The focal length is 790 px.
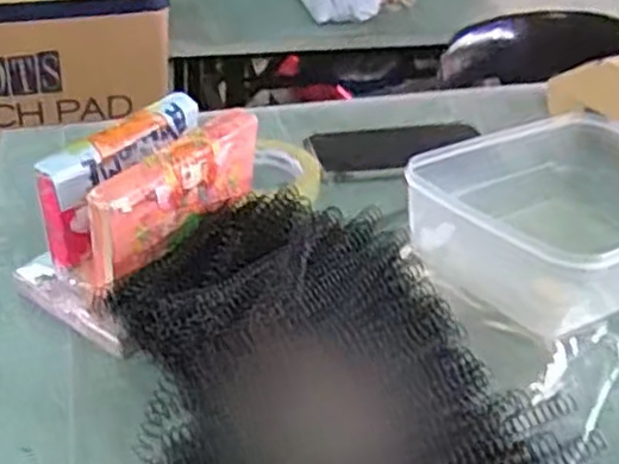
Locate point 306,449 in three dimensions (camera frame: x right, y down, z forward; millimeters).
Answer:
(-4, 124, 468)

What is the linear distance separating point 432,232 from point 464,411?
0.598 ft

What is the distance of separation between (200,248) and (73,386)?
0.126m

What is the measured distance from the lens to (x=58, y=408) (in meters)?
0.496

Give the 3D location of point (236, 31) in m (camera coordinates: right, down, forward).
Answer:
(-0.124, -0.340, 1.320)

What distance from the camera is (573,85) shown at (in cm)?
82.8

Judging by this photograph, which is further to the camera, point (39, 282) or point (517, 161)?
point (517, 161)

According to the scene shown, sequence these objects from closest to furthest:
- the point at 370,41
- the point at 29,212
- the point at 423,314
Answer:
the point at 423,314 < the point at 29,212 < the point at 370,41

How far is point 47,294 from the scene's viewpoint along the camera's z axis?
559mm

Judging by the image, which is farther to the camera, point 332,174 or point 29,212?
point 332,174

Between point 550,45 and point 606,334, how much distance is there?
915 mm

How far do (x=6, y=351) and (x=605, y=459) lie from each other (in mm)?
382

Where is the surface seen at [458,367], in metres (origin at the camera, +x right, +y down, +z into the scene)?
(0.088, 0.082, 0.512)

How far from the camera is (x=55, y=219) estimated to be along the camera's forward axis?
540 mm

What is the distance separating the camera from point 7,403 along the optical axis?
1.630 feet

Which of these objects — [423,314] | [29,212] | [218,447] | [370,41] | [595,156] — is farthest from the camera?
[370,41]

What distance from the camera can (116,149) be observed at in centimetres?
56.4

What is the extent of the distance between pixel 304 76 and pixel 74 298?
3.125 ft

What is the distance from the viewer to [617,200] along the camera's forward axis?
0.736 m

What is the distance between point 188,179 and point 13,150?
0.250 m

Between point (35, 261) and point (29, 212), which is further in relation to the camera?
point (29, 212)

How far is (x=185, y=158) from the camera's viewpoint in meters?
0.538

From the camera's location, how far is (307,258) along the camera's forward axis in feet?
1.686
